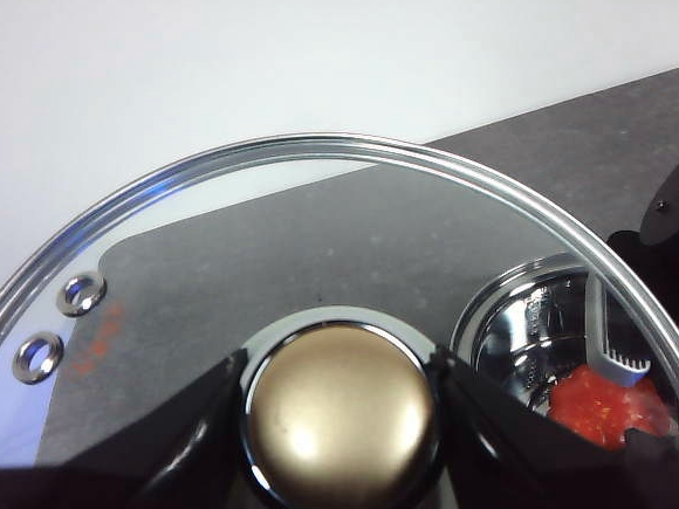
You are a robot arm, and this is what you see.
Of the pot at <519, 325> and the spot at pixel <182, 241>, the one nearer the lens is the pot at <519, 325>.
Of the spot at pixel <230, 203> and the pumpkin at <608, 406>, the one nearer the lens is the pumpkin at <608, 406>.
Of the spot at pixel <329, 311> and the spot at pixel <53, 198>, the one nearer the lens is the spot at pixel <329, 311>.
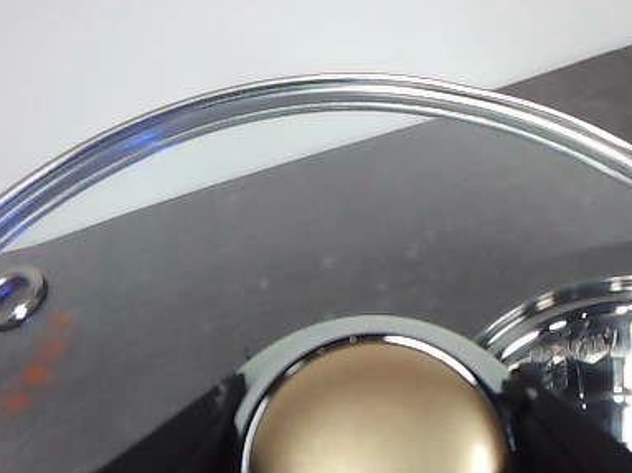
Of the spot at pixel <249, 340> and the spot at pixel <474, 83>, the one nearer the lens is the spot at pixel <249, 340>.
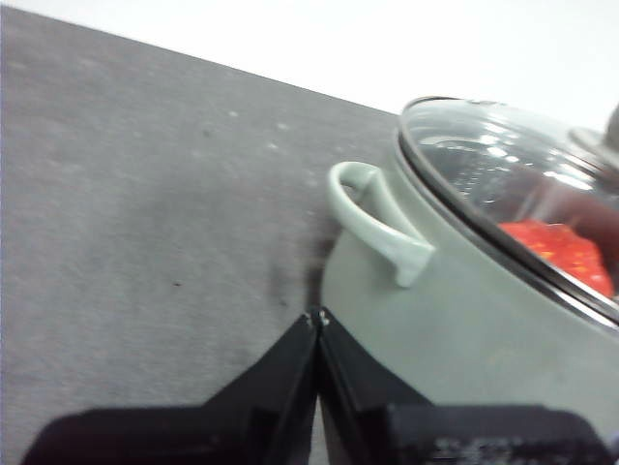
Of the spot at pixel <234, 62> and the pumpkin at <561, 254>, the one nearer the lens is the pumpkin at <561, 254>.
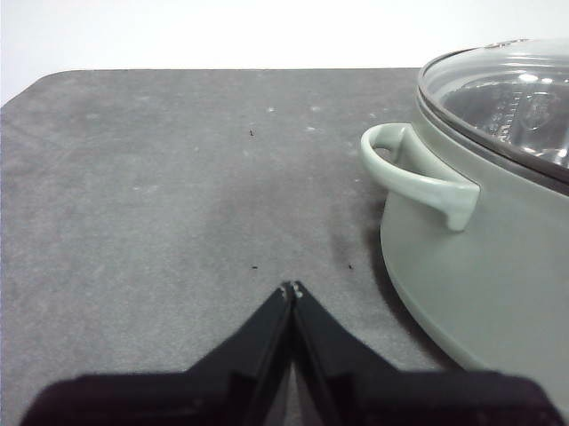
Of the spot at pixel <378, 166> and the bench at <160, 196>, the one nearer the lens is the spot at pixel <378, 166>.
